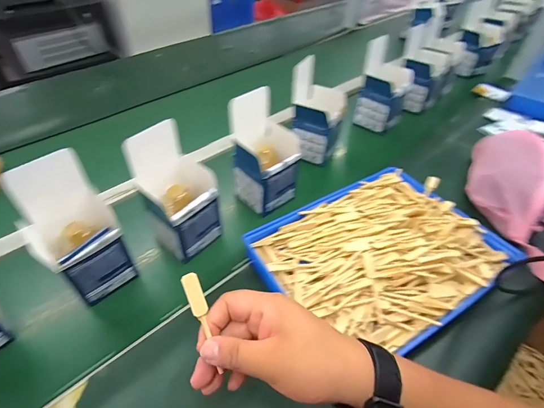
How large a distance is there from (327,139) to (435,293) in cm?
31.6

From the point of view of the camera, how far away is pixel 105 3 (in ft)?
5.818

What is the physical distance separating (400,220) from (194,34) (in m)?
2.156

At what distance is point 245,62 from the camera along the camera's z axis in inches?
38.66

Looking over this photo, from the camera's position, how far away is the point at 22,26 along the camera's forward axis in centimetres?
159.3

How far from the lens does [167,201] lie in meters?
0.439

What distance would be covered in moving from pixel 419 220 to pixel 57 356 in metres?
0.552

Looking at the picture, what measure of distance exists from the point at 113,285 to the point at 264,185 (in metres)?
0.262

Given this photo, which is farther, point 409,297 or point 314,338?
point 409,297

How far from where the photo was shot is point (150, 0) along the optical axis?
6.221 ft

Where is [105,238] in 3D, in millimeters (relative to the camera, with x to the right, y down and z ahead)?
(-209, 43, 380)

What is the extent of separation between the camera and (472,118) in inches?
31.55

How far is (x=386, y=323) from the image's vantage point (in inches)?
15.39

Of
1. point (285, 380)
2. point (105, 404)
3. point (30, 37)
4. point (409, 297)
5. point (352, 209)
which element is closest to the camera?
point (285, 380)

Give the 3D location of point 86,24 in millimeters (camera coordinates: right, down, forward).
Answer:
(-1017, -984, 1657)

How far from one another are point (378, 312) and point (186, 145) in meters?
0.786

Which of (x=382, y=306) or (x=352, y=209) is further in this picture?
(x=352, y=209)

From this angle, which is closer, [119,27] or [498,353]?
[498,353]

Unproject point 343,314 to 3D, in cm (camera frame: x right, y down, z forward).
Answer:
(8.5, 13.5, 39.3)

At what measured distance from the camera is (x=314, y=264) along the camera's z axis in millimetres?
446

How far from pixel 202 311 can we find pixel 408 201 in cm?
38.7

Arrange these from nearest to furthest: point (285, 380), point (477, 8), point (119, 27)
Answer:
point (285, 380)
point (477, 8)
point (119, 27)

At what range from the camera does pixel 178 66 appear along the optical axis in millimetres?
935
